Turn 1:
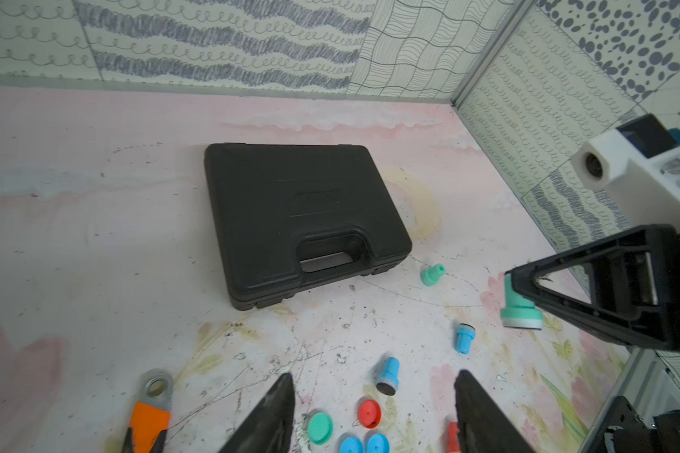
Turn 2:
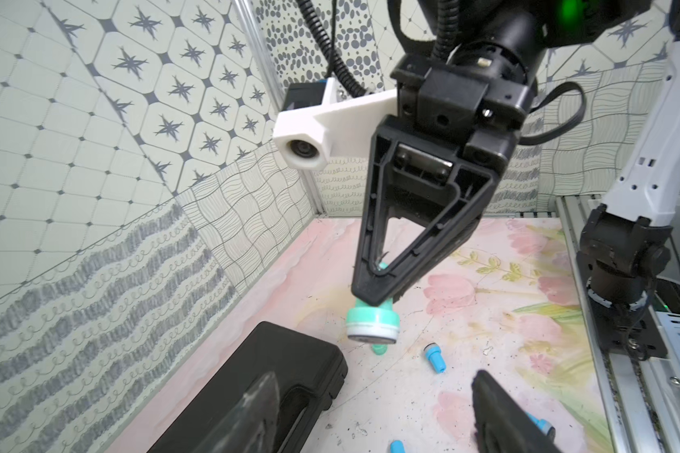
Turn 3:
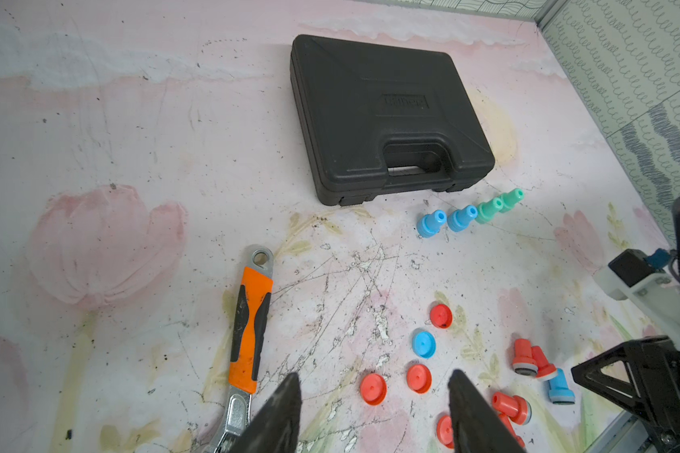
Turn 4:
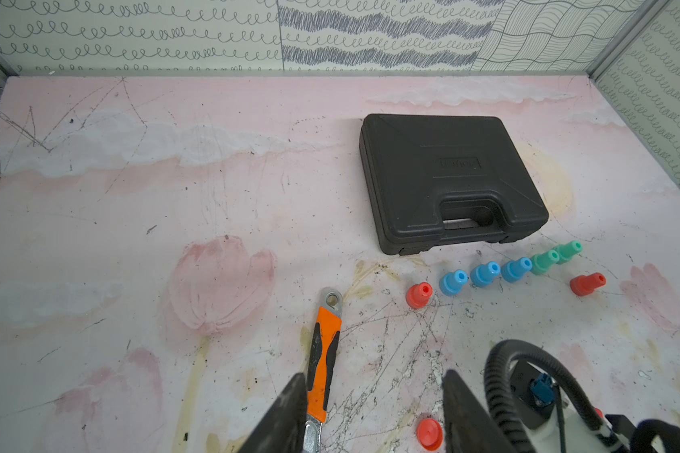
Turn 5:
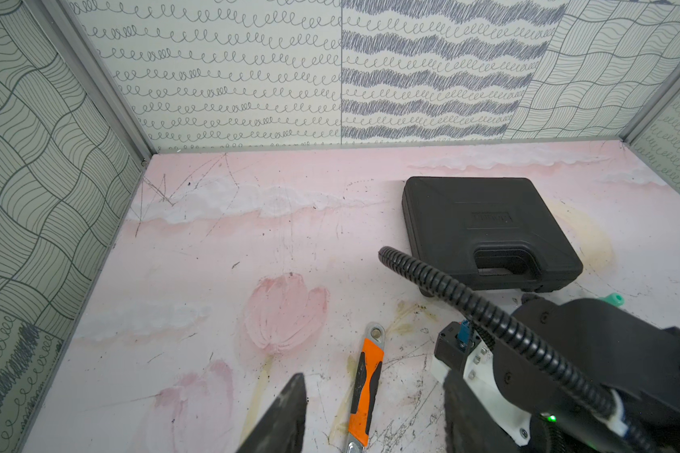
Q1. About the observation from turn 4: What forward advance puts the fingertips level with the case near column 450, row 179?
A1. roughly 28.5 centimetres

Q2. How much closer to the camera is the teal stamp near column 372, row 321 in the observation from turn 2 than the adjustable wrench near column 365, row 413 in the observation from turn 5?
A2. 17.5 centimetres

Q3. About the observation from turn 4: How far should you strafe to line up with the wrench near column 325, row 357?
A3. left 5.2 centimetres

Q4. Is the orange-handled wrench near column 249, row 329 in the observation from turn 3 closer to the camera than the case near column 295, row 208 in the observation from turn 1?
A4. yes

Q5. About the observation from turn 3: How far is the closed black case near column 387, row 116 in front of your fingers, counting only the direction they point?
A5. roughly 27.4 centimetres

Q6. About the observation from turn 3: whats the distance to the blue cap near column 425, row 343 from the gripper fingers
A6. roughly 22.5 centimetres

